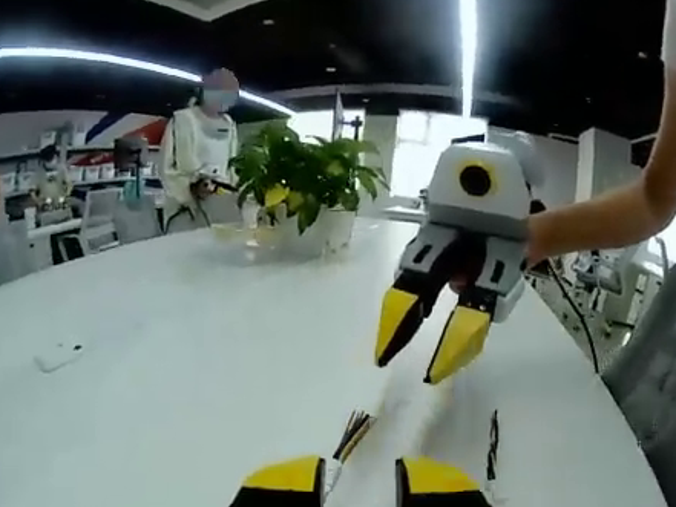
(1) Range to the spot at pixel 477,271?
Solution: Close to 9.3 inches.
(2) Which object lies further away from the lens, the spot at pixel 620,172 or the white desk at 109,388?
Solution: I think the spot at pixel 620,172.
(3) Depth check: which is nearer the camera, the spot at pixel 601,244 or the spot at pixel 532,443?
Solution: The spot at pixel 532,443 is nearer the lens.
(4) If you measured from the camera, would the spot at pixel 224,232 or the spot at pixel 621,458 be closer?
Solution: The spot at pixel 621,458, I think.
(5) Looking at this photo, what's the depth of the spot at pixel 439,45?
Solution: That's 127.0 inches.
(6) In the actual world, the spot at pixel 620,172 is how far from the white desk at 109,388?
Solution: roughly 213.5 inches
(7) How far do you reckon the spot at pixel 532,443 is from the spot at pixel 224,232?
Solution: My estimate is 28.2 inches.
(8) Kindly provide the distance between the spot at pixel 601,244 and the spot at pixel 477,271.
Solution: It's about 7.6 inches.
